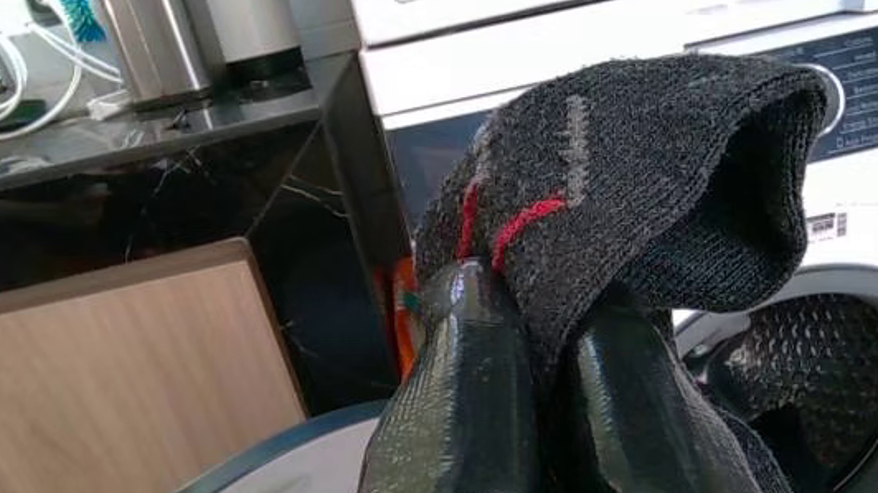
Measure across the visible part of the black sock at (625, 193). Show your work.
Physical span ≈ 3.8 cm
Opposite edges: (579, 73), (669, 309)
Span in pixels = √((669 − 579)² + (309 − 73)²) = 253 px
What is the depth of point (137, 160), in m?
0.574
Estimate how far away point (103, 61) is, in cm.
101.7
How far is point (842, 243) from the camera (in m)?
0.524
